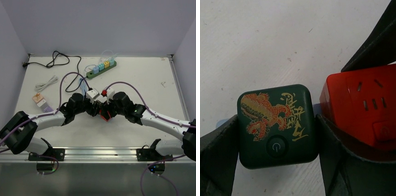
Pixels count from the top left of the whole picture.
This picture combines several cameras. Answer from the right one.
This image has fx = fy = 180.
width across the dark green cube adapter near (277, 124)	5.3 cm
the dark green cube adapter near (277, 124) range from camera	12.3 cm
